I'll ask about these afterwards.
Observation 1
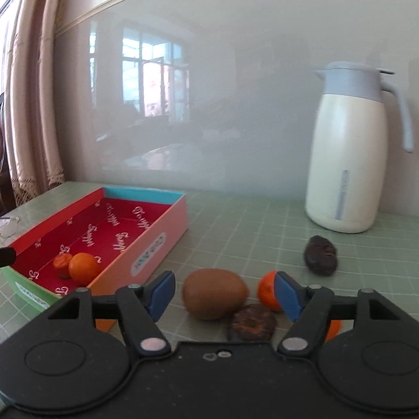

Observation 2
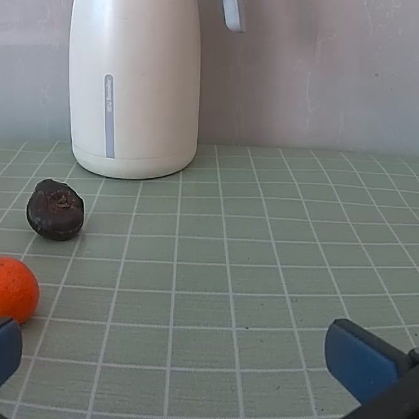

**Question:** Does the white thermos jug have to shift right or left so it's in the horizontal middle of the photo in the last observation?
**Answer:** Right.

